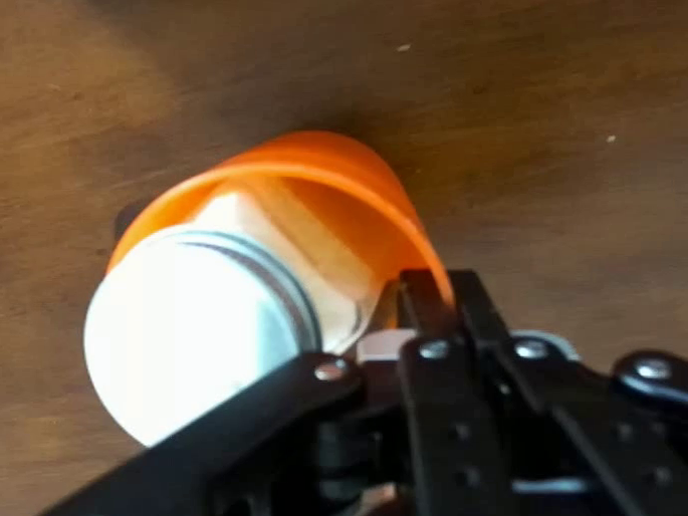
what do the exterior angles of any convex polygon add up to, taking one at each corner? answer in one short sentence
they always add up to 360 degrees.
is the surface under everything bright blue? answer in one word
no
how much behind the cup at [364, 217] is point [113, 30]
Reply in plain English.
Point [113, 30] sits 5.9 centimeters further back.
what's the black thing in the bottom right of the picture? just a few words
a robot gripper
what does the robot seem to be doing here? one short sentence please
it seems to be using its gripper to handle an orange cup with a white-topped container in it.
